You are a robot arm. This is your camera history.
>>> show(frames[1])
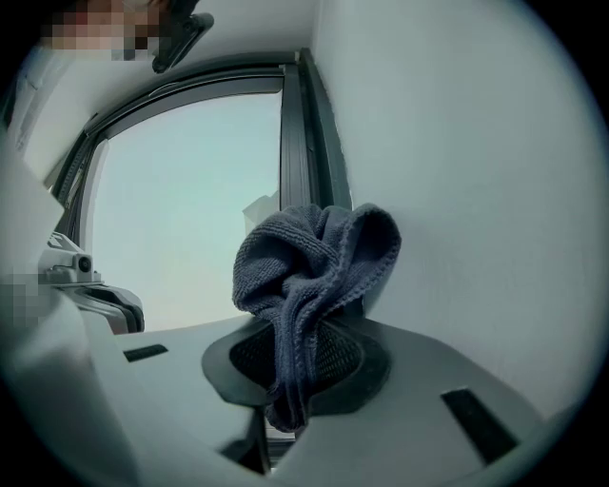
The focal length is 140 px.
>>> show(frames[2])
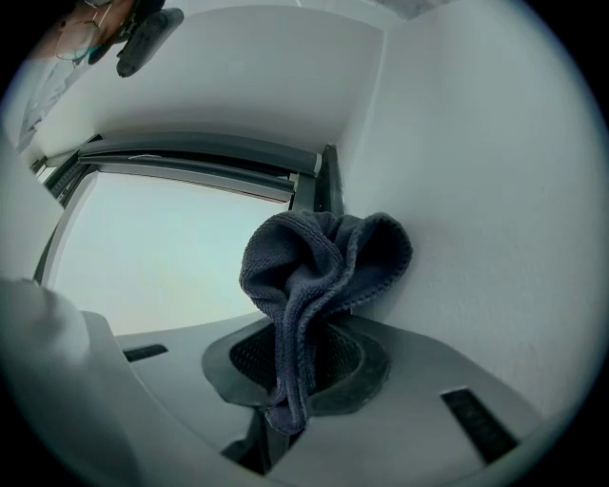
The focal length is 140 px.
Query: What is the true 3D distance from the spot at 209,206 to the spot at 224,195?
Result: 4.4 centimeters.
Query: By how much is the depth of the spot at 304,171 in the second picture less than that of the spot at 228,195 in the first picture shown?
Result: 4.3 centimeters.
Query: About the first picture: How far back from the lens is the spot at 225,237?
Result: 27.8 centimeters.
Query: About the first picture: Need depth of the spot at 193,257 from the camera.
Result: 26.6 centimeters.
